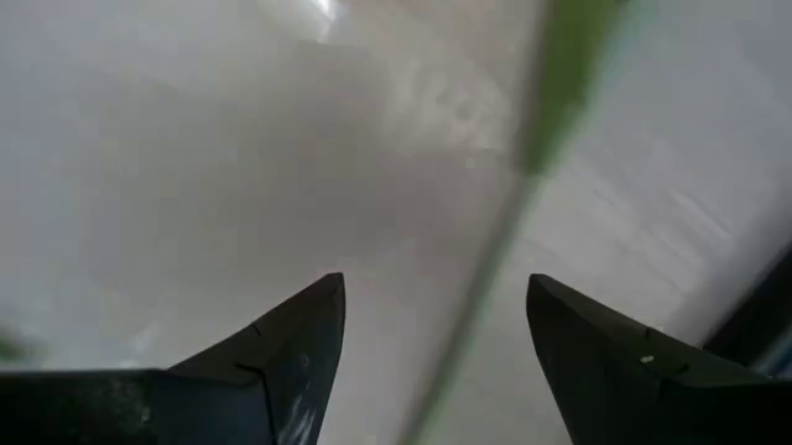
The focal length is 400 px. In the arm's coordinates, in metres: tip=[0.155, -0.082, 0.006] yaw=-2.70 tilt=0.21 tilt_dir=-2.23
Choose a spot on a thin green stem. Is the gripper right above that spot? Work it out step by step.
Thin green stem: at (478, 293)
Going straight down, the gripper lands at: (426, 271)
Offset right in the image: about 0.018 m
Offset up in the image: about -0.009 m
Image right, in the arm's axes = (cos(yaw), sin(yaw)) = (cos(-2.70), sin(-2.70)) = (-0.904, -0.427)
Image up, in the arm's axes = (-sin(yaw), cos(yaw)) = (0.427, -0.904)
Move = offset right * image right + offset up * image up = 0.018 * (-0.904, -0.427) + (-0.009) * (0.427, -0.904) = (-0.020, 0.000) m
New position = tip + move = (0.155, -0.082) + (-0.020, 0.000) = (0.135, -0.082) m
Distance to move = sqrt((-0.020)^2 + 0.000^2) = 0.02000 m
Lined up (within 0.02 m)? 0.02000 >= 0.02, so no
